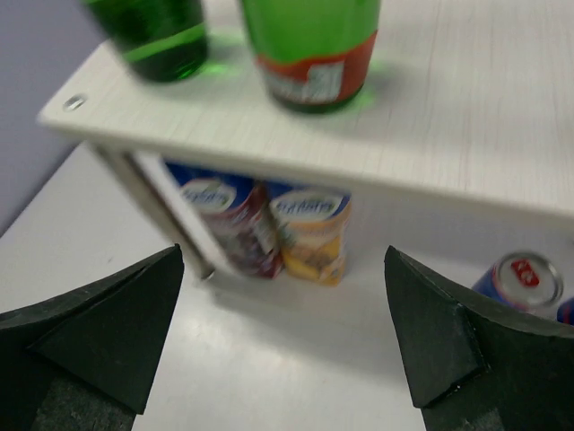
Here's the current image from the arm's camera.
Pixel <86, 44> lies at roughly 69.7 centimeters from the camera.
Pixel <330, 205> lies at roughly 27.5 centimeters from the camera.
Pixel <391, 195> lies at roughly 18.1 centimeters from the camera.
Pixel <514, 278> lies at roughly 29.3 centimeters from the camera.
Pixel <254, 124> lies at roughly 20.4 centimeters from the camera.
Pixel <43, 46> lies at roughly 61.7 centimeters from the camera.
Looking through the camera, pixel <450, 318> is about 8.4 centimeters away.
